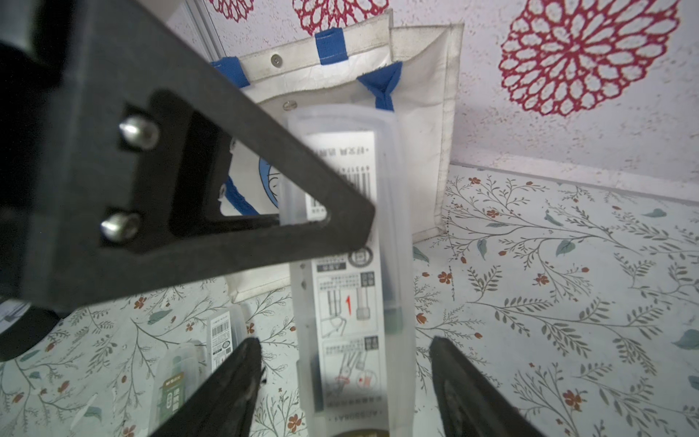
The arm's lateral step to align the jaws with the canvas bag at pixel (427,152) is 9.3cm right.
The remaining forward travel before the fingers are even with the canvas bag at pixel (427,152) is 22.5cm.
Aligning the fingers with the canvas bag at pixel (427,152), as seen in the wrist camera, takes a vertical move of 2.1cm up.
